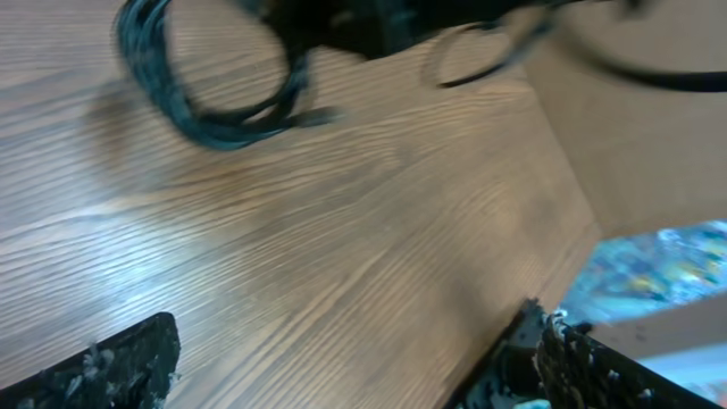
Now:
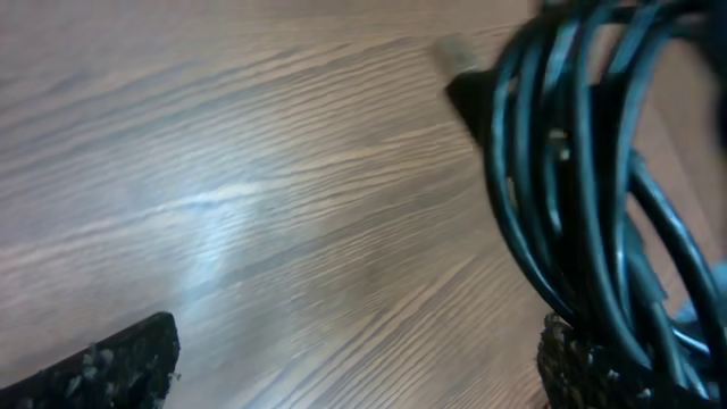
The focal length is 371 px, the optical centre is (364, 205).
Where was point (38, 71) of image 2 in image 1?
out of view
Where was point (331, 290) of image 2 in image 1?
[240, 294]
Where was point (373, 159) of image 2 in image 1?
[279, 164]
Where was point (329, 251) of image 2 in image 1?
[237, 256]
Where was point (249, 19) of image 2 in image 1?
hidden
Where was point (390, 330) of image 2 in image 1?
[304, 328]
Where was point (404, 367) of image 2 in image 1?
[321, 363]
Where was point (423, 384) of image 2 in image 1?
[340, 378]
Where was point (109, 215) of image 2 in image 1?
out of view
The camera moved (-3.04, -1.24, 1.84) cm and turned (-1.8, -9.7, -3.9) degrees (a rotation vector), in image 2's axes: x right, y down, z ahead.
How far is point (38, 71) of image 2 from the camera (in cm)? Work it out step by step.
Same point in image 1: out of view, so can't triangulate
Depth by eye ~ 27.7 cm
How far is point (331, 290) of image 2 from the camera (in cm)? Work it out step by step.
Same point in image 1: (240, 294)
Lens distortion: small
Without the rotation = (240, 294) rotated by (1.8, 9.7, 3.9) degrees = (302, 272)
Shift in x = 302 - 331 = -29 px
Pixels from centre = 302 - 364 = -62 px
Depth = (focal length * move right - pixels from centre * move ahead) / shift = (371 * (-3.04) - (-62) * 1.84) / (-29) = (-1127.84 - (-114.08)) / (-29) = -1013.76 / (-29) = 35.0 cm
